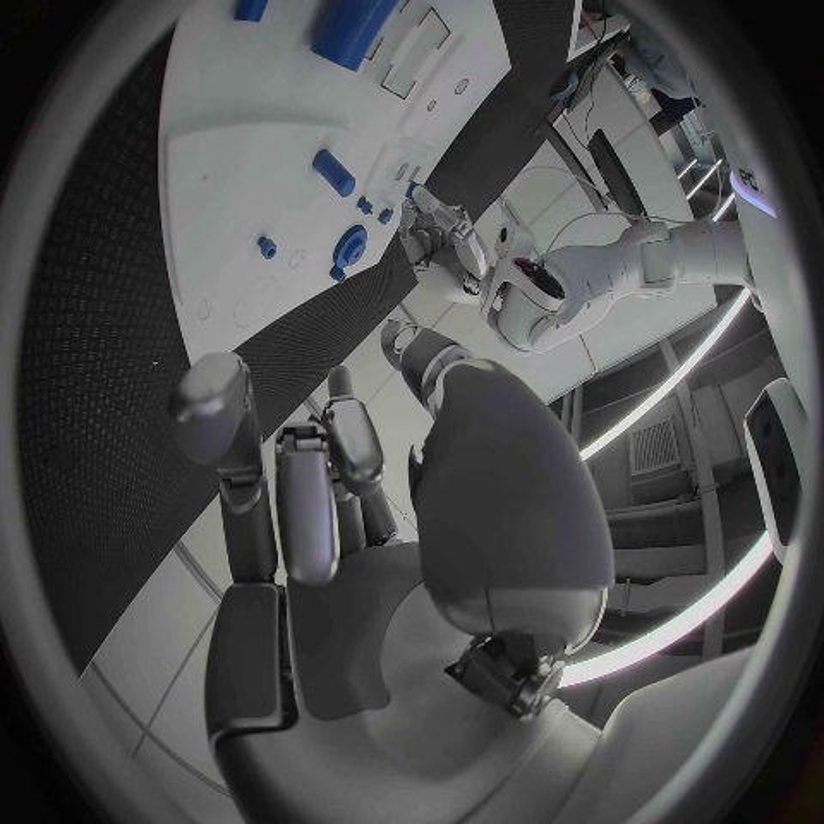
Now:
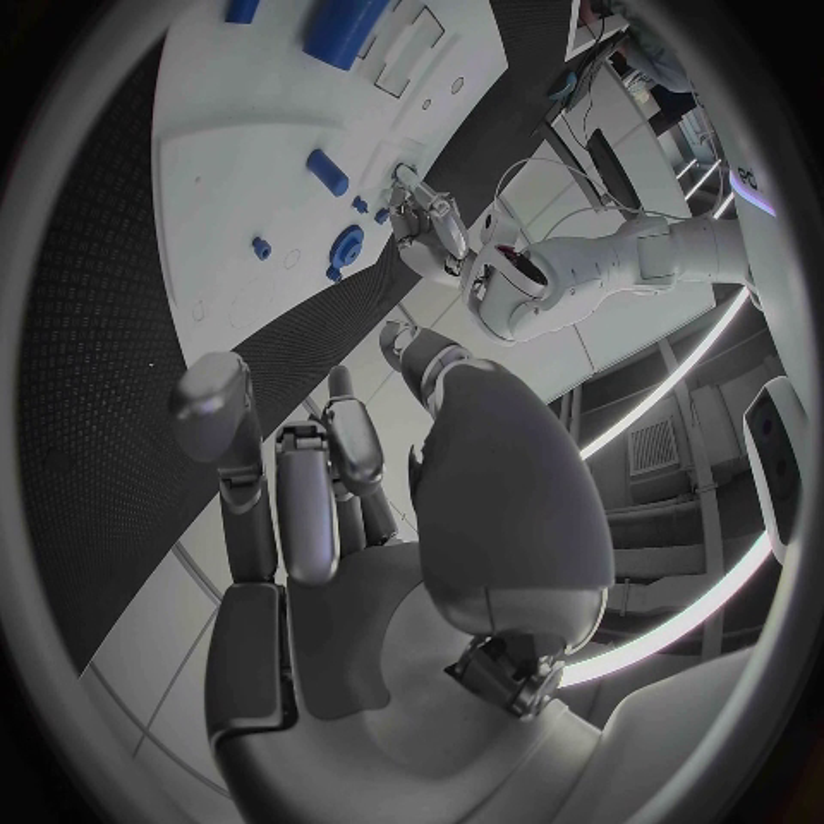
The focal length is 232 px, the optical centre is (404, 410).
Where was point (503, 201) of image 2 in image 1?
[507, 204]
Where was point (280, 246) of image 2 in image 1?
[285, 245]
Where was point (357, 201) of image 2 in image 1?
[362, 202]
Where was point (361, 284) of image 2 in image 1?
[364, 283]
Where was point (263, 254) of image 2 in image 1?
[269, 254]
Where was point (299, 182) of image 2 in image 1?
[305, 182]
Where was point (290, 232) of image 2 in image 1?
[296, 232]
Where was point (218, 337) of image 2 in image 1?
[223, 335]
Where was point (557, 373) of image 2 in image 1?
[558, 373]
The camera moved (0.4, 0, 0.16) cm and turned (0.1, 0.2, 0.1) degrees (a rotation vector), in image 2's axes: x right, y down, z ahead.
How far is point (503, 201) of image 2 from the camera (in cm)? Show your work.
In image 1: (507, 204)
Lens distortion: too large to triangulate
Depth ≈ 112.7 cm
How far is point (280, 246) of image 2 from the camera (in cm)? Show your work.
In image 1: (285, 245)
Lens distortion: too large to triangulate
Depth ≈ 19.0 cm
